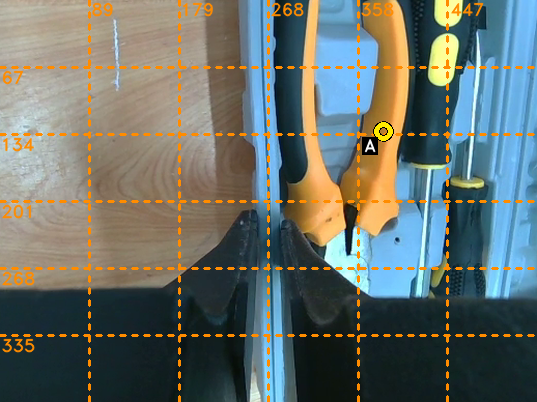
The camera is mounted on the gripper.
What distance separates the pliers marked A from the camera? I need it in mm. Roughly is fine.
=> 153 millimetres
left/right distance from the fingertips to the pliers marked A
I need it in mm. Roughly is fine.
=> right 42 millimetres
